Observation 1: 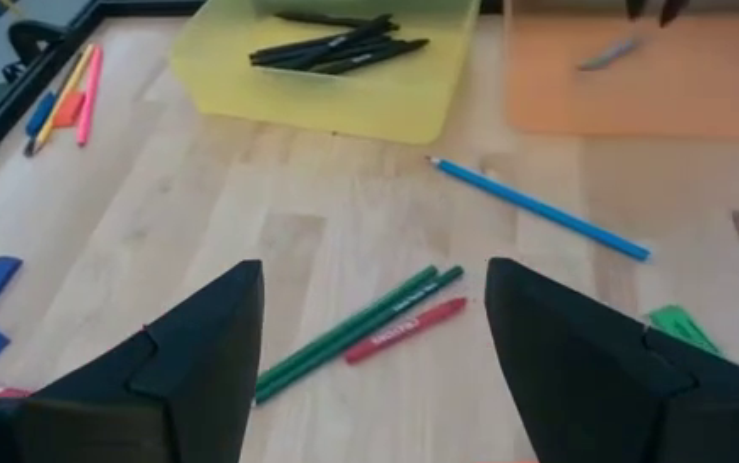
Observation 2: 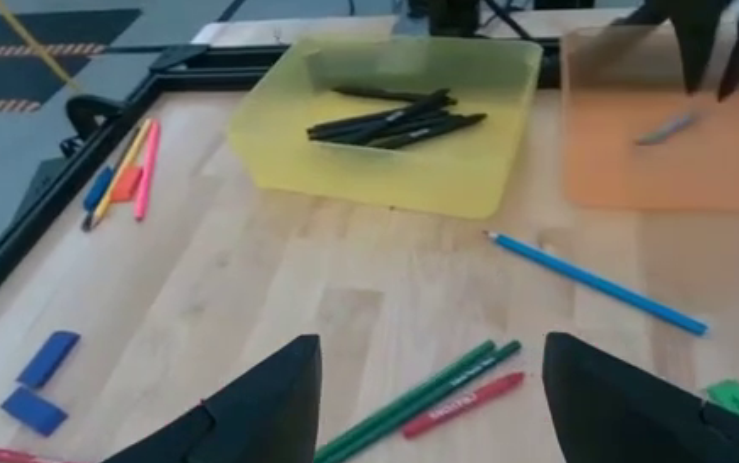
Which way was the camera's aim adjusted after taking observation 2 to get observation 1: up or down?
down
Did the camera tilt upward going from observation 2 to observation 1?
no
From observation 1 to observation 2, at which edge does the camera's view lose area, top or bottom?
bottom
